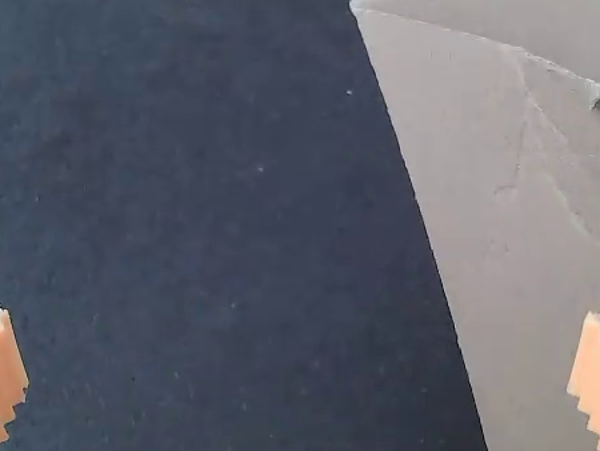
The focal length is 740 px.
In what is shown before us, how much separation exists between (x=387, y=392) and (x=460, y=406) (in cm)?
2.9

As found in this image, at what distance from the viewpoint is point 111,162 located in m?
0.324

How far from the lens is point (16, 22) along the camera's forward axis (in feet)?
1.216

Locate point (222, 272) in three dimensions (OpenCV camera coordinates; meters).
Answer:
(-0.032, 0.019, 0.298)

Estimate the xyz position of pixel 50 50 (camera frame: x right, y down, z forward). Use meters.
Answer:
(-0.132, -0.092, 0.360)

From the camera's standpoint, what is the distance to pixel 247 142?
0.331 m

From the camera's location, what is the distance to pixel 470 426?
10.53 inches

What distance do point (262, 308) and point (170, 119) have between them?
4.13 inches

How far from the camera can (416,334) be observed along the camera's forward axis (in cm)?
28.7

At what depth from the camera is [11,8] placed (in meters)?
0.377

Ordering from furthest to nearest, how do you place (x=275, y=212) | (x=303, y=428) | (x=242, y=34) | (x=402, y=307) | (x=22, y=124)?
(x=242, y=34), (x=22, y=124), (x=275, y=212), (x=402, y=307), (x=303, y=428)

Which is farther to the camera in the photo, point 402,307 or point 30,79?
point 30,79

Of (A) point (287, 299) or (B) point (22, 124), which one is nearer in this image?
(A) point (287, 299)

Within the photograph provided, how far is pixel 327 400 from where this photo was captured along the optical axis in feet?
0.892

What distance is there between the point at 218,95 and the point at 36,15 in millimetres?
125

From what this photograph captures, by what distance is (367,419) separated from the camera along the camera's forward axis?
26.9 centimetres

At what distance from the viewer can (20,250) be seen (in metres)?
0.300

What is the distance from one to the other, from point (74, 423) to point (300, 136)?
162mm

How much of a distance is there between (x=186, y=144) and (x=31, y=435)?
148 millimetres

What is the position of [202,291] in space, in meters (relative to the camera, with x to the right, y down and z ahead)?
(-0.039, 0.027, 0.294)

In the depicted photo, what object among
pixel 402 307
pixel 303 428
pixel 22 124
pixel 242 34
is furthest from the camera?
pixel 242 34

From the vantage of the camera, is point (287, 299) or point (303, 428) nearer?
point (303, 428)

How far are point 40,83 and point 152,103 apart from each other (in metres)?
0.064
